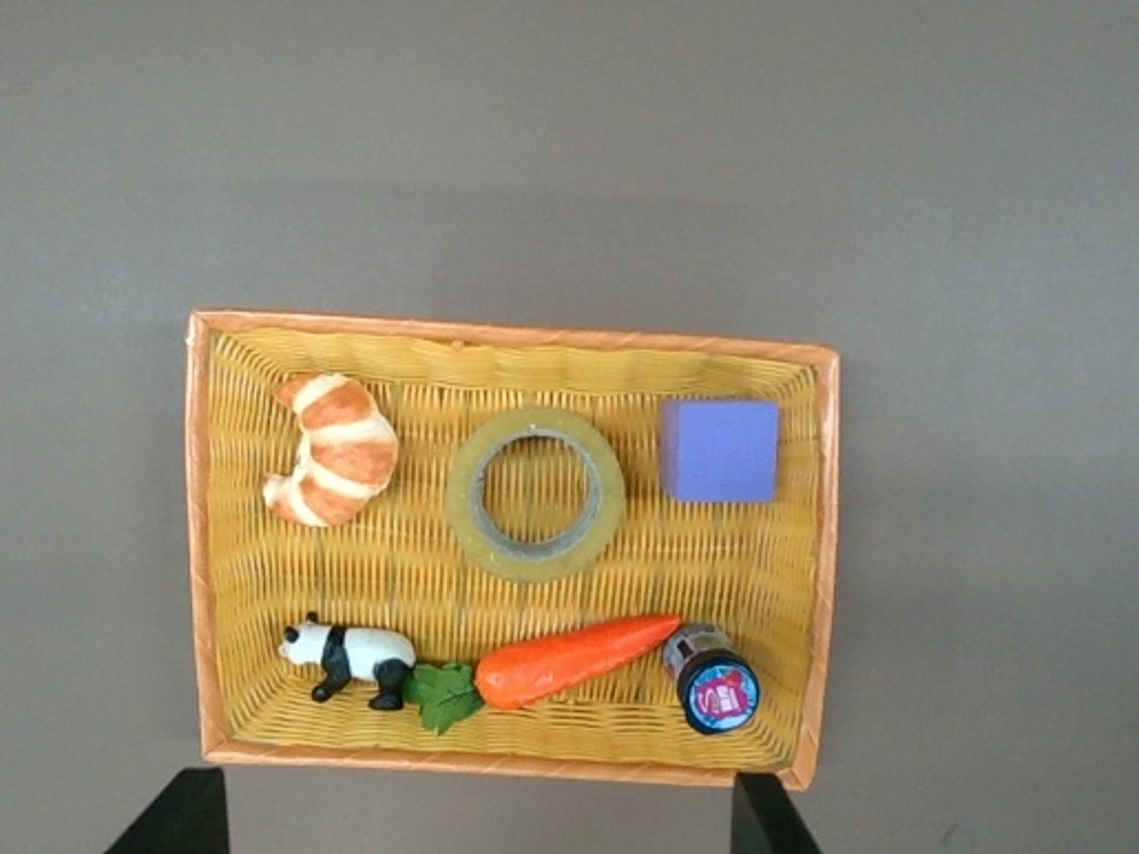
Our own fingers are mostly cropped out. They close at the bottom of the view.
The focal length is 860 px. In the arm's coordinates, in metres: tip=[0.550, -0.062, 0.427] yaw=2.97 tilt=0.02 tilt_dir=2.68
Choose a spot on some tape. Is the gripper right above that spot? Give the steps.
Tape: at (518, 560)
Going straight down, the gripper lands at: (509, 533)
Gap right in the picture: about 0.005 m
Gap up in the picture: about -0.012 m
Picture right, in the arm's axes = (cos(yaw), sin(yaw)) = (cos(2.97), sin(2.97)) = (-0.985, 0.171)
Picture up, in the arm's axes = (-sin(yaw), cos(yaw)) = (-0.171, -0.985)
Move = gap right * picture right + gap up * picture up = 0.005 * (-0.985, 0.171) + (-0.012) * (-0.171, -0.985) = (-0.003, 0.013) m
Goal = tip + move = (0.550, -0.062) + (-0.003, 0.013) = (0.547, -0.049) m
Distance to move = sqrt((-0.003)^2 + 0.013^2) = 0.013 m
Lined up (within 0.02 m)? 0.013 < 0.02, so yes
